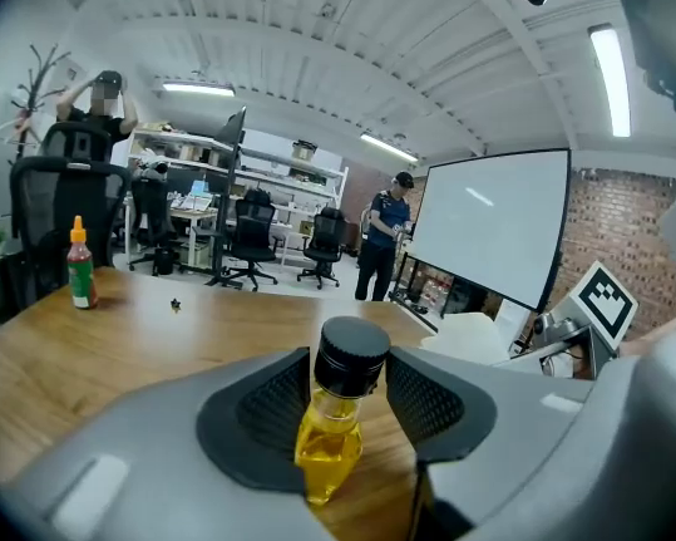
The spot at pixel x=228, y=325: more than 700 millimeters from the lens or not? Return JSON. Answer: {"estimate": false}
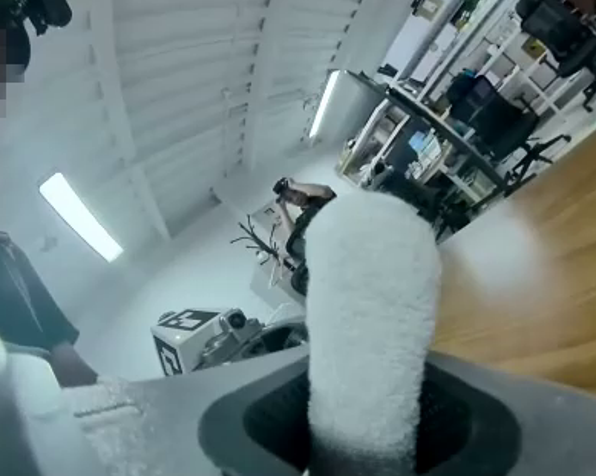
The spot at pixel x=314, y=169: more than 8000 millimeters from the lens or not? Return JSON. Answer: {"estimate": false}
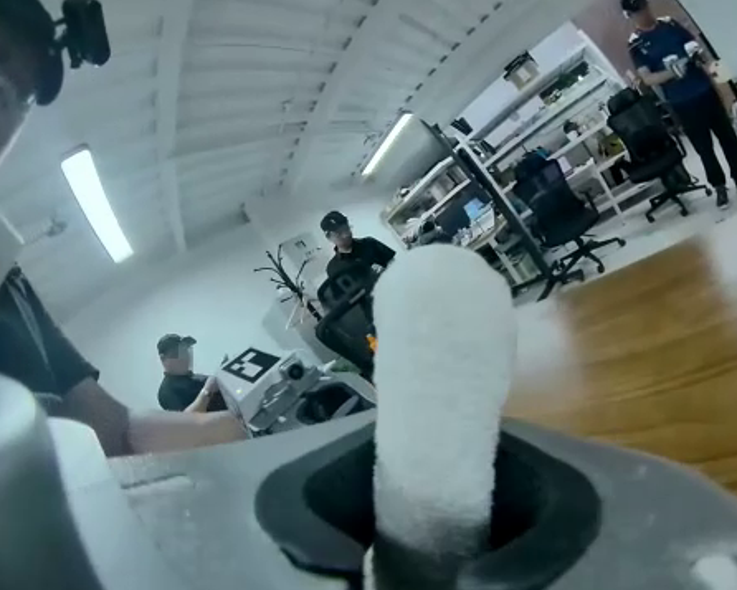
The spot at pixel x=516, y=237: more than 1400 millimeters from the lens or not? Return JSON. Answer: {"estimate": true}
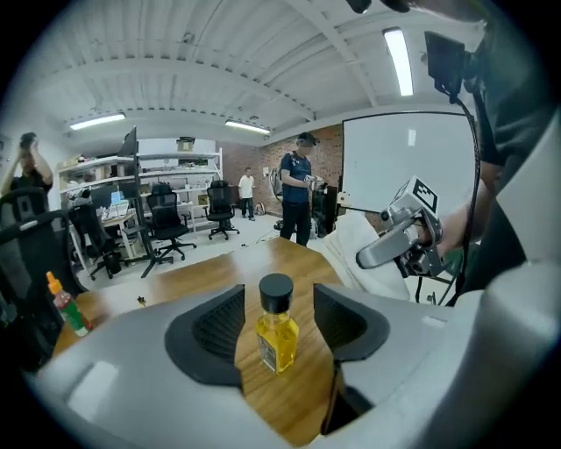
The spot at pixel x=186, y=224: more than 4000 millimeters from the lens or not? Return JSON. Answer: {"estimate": false}
